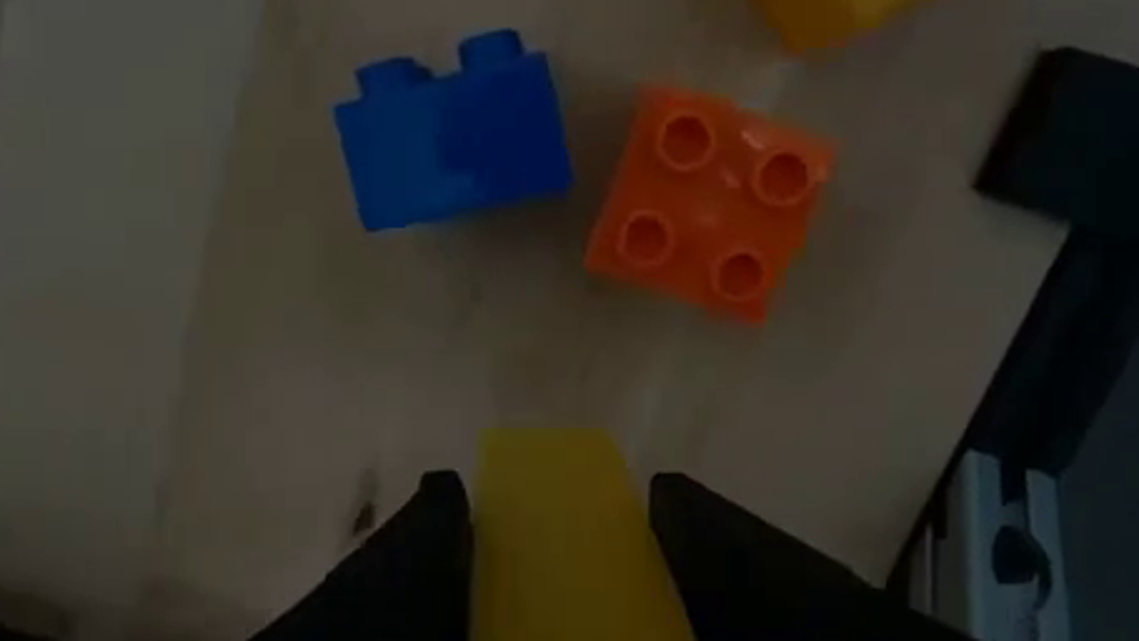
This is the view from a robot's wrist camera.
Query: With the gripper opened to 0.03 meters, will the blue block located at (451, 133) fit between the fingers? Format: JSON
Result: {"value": true}
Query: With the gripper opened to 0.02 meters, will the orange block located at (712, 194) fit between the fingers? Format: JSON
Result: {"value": false}
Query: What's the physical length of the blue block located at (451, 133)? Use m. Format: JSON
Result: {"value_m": 0.031}
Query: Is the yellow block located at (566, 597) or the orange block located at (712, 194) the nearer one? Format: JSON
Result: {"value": "yellow block"}
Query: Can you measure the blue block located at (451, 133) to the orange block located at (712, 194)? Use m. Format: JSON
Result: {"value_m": 0.042}
